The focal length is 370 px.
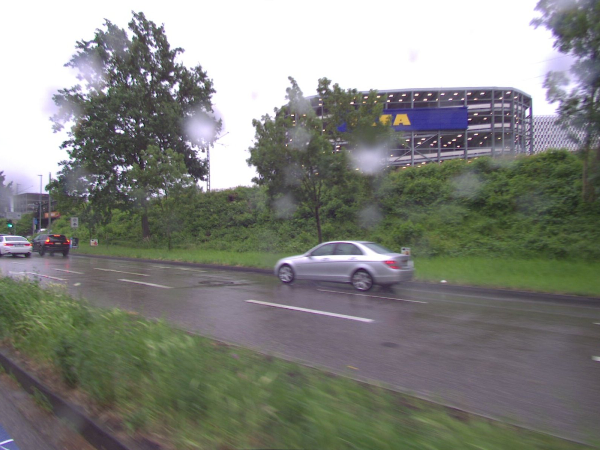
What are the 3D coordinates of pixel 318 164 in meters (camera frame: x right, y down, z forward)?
(0.73, -2.49, 15.78)

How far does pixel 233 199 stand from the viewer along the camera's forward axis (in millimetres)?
37495

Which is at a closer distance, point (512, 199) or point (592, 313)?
point (592, 313)

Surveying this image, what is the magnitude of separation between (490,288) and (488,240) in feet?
22.4

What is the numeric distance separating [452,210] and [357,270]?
14070 mm

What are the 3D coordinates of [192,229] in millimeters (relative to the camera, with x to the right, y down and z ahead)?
(-10746, 419, 36497)

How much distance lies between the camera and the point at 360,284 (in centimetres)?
1076

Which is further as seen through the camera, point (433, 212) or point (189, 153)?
point (189, 153)

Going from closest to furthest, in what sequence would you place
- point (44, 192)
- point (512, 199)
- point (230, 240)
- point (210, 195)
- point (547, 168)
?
point (512, 199) → point (547, 168) → point (230, 240) → point (44, 192) → point (210, 195)

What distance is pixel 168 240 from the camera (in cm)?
3367

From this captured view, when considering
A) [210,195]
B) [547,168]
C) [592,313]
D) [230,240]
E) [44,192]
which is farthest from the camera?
[210,195]

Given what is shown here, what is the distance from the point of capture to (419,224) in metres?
23.0

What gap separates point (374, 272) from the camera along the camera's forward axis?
10502 mm

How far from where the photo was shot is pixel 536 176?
75.2 ft

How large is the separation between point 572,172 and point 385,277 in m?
17.7

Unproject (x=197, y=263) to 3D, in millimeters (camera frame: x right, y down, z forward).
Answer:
(-5528, 2025, 19730)

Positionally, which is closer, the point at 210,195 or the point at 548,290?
the point at 548,290

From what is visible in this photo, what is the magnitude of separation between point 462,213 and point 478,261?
238 inches

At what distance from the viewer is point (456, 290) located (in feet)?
37.7

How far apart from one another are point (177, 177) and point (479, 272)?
65.0ft

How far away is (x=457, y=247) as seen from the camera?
1859cm

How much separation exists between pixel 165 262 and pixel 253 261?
5298mm

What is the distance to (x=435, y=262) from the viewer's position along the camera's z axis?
999cm
